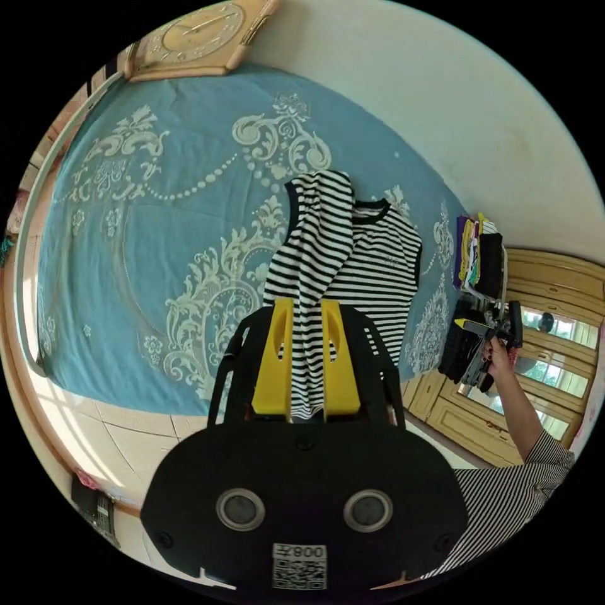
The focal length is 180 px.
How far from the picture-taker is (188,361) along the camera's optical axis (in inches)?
10.12

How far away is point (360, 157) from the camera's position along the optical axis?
0.324 metres

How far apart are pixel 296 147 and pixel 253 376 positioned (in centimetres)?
39.6

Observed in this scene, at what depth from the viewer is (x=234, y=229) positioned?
0.845 ft

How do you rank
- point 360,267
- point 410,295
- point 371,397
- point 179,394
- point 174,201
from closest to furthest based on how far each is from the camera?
point 371,397 < point 174,201 < point 179,394 < point 360,267 < point 410,295

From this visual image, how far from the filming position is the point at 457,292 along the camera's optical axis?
2.128 feet

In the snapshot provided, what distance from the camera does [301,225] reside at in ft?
0.940

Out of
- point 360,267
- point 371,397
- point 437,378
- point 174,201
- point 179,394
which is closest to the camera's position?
point 371,397

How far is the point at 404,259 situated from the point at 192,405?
604mm

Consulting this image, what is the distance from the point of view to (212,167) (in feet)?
0.715

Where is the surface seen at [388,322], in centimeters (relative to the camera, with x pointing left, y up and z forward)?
(-22.0, -4.1, 43.6)

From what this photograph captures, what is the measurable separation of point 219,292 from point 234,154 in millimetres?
248

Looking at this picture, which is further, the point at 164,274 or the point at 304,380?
the point at 304,380

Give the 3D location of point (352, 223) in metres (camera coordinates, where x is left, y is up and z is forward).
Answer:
(-0.098, 0.174, 0.337)

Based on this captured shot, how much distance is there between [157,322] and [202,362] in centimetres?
10.1

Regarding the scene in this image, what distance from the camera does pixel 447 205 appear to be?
1.725 feet

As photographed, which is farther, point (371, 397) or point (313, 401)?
point (313, 401)

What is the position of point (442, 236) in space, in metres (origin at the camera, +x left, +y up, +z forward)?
(-0.530, 0.273, 0.525)

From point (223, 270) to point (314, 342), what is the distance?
20.9 cm

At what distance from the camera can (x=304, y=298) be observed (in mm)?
311

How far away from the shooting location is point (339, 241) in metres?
0.318

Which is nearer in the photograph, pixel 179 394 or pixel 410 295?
pixel 179 394

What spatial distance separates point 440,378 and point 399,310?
134.5cm
